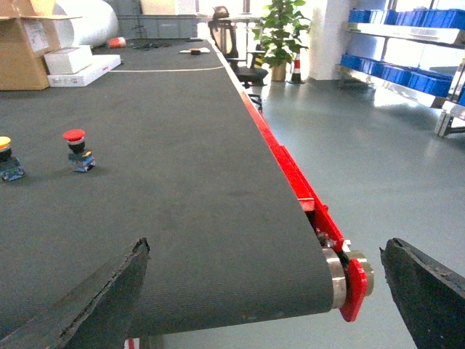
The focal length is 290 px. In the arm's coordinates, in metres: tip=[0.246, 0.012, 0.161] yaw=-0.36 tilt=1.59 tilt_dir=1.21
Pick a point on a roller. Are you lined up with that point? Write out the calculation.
Roller: pixel (336, 280)
Where the gripper would land, going straight down: below the image
Gap right in the image ≈ 0.121 m
Gap up in the image ≈ 0.201 m
Image right, in the arm's axes = (cos(yaw), sin(yaw)) = (cos(-0.36), sin(-0.36)) = (0.936, -0.352)
Image up, in the arm's axes = (-sin(yaw), cos(yaw)) = (0.352, 0.936)
Move = gap right × image right + gap up × image up = 0.121 × (0.936, -0.352) + 0.201 × (0.352, 0.936) = (0.184, 0.146) m
Goal = tip + move = (0.246, 0.012) + (0.184, 0.146) = (0.430, 0.158) m
Length of the move = √(0.184² + 0.146²) = 0.235 m
Lined up (within 0.02 m)? 0.235 ≥ 0.02, so no
